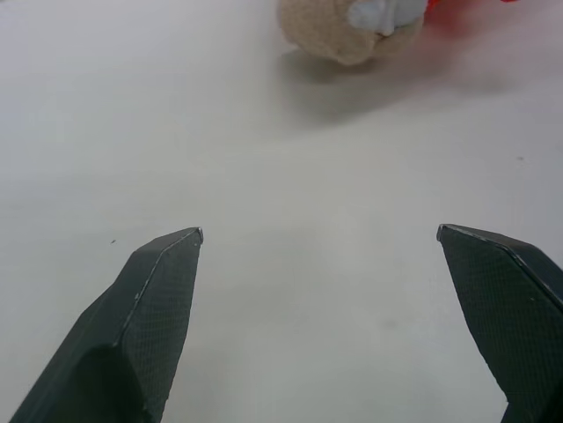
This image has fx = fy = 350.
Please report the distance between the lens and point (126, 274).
0.068 m, roughly.
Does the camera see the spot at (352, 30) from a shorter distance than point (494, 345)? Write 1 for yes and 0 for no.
0
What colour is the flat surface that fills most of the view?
The surface is white or pale grey.
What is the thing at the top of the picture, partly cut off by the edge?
A fuzzy tan object, maybe a plush toy
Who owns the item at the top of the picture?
Can't tell from the photo.
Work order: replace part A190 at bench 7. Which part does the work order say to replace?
A190
